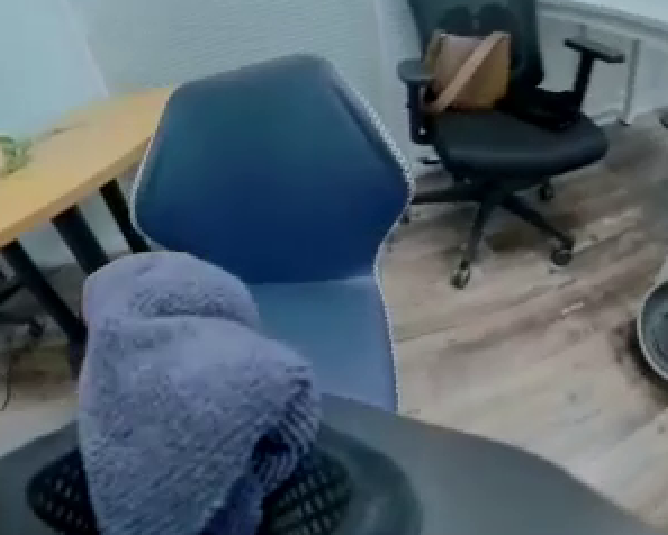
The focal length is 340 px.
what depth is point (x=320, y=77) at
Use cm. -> 45.8 cm
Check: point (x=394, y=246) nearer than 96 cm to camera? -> no
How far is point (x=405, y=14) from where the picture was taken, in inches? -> 43.1 in
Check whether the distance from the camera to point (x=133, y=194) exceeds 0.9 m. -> no
